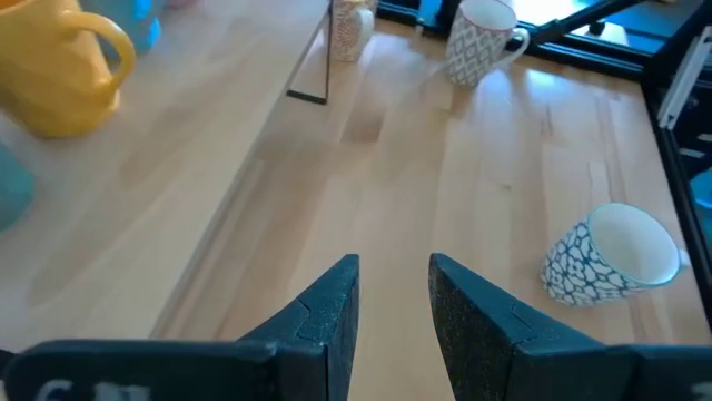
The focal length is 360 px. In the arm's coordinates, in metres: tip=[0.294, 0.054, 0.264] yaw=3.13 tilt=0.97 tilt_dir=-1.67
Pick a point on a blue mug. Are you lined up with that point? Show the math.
Blue mug: pixel (137, 26)
Spot straight below the gripper: (336, 395)
Gap right in the picture ≈ -0.187 m
Gap up in the picture ≈ 0.246 m
Picture right, in the arm's axes = (cos(yaw), sin(yaw)) = (cos(3.13), sin(3.13)) = (-1.000, 0.012)
Picture up, in the arm's axes = (-sin(yaw), cos(yaw)) = (-0.012, -1.000)
Move = gap right × picture right + gap up × picture up = -0.187 × (-1.000, 0.012) + 0.246 × (-0.012, -1.000) = (0.184, -0.248) m
New position = tip + move = (0.294, 0.054) + (0.184, -0.248) = (0.478, -0.194) m
Length of the move = √(0.184² + (-0.248)²) = 0.309 m
Lined up (within 0.02 m)? 0.309 ≥ 0.02, so no
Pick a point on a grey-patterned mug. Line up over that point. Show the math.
Grey-patterned mug: pixel (586, 263)
Spot straight below the gripper: (336, 395)
Gap right in the picture ≈ 0.226 m
Gap up in the picture ≈ 0.101 m
Picture right, in the arm's axes = (cos(yaw), sin(yaw)) = (cos(3.13), sin(3.13)) = (-1.000, 0.012)
Picture up, in the arm's axes = (-sin(yaw), cos(yaw)) = (-0.012, -1.000)
Move = gap right × picture right + gap up × picture up = 0.226 × (-1.000, 0.012) + 0.101 × (-0.012, -1.000) = (-0.227, -0.098) m
New position = tip + move = (0.294, 0.054) + (-0.227, -0.098) = (0.067, -0.044) m
Length of the move = √((-0.227)² + (-0.098)²) = 0.247 m
Lined up before the move (within 0.02 m)? 0.247 ≥ 0.02, so no
